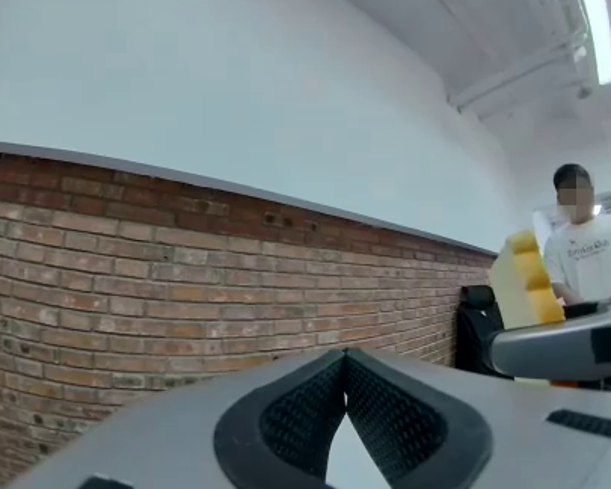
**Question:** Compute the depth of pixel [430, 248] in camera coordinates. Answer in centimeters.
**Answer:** ~134.8 centimeters.

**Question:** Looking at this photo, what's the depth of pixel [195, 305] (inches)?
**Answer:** ~28.1 inches.

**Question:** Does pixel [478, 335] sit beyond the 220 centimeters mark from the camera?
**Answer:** No.

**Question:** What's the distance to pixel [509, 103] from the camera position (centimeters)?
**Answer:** ~188.2 centimeters.

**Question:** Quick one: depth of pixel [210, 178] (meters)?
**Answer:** ~0.669 meters.

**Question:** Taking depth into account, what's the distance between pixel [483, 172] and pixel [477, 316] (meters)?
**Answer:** ~1.482 meters.

